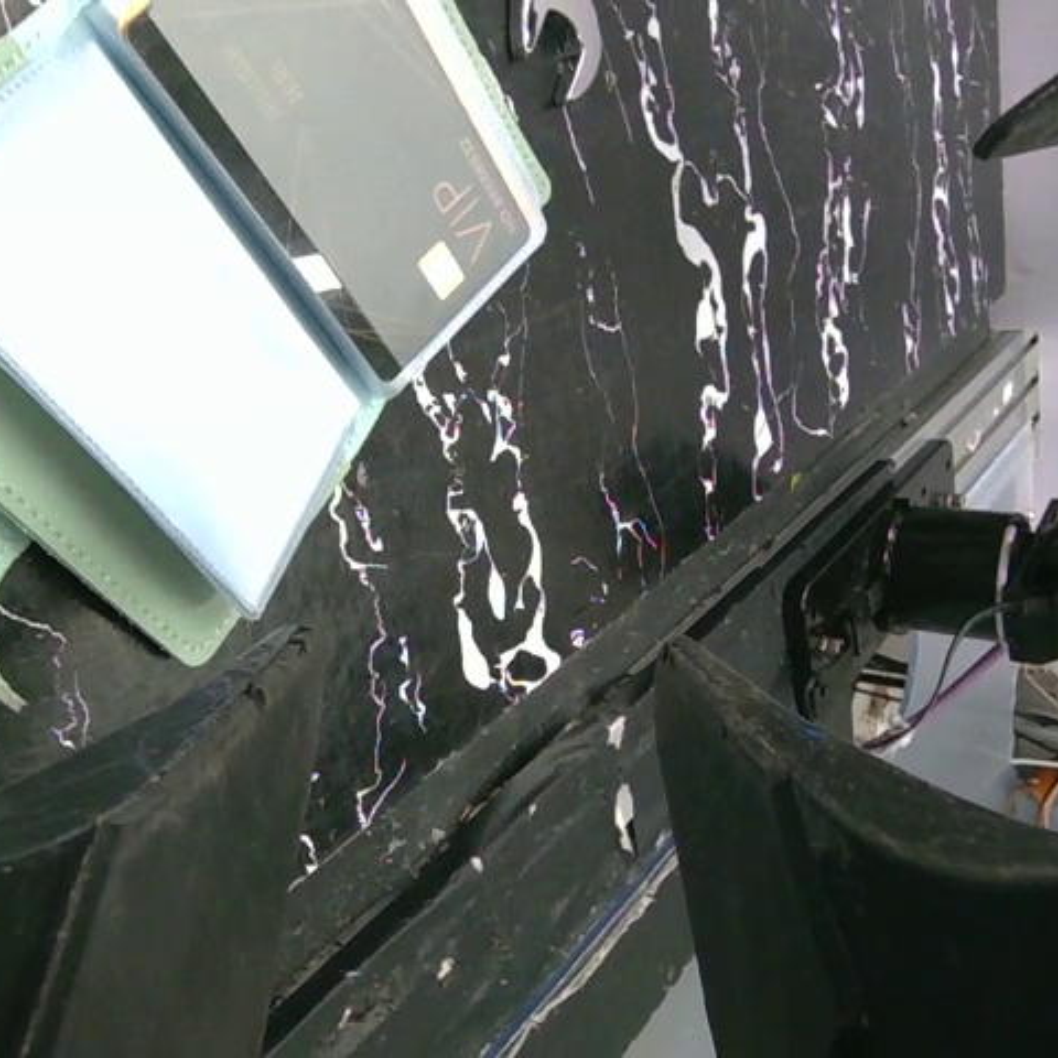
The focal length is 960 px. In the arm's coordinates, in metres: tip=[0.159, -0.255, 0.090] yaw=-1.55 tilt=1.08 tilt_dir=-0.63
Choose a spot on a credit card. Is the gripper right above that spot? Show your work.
Credit card: at (318, 89)
Where the gripper would land: (237, 601)
Error right in the image ≈ 0.014 m
Error up in the image ≈ 0.102 m
Image right, in the arm's axes = (cos(yaw), sin(yaw)) = (cos(-1.55), sin(-1.55)) = (0.021, -1.000)
Image up, in the arm's axes = (-sin(yaw), cos(yaw)) = (1.000, 0.021)
Move = error right × image right + error up × image up = 0.014 × (0.021, -1.000) + 0.102 × (1.000, 0.021) = (0.102, -0.012) m
Target = tip + move = (0.159, -0.255) + (0.102, -0.012) = (0.261, -0.267) m
Distance to move = √(0.102² + (-0.012)²) = 0.103 m
Lined up (within 0.02 m)? 0.103 ≥ 0.02, so no
